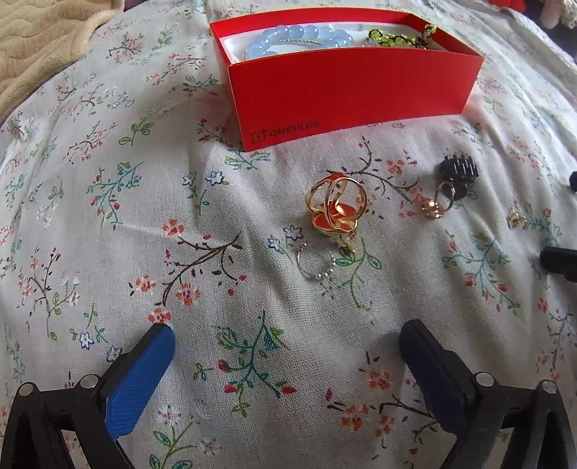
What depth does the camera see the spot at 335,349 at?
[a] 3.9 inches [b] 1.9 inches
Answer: a
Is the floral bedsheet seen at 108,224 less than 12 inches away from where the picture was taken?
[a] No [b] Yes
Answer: b
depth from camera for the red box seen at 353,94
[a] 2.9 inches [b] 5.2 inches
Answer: b
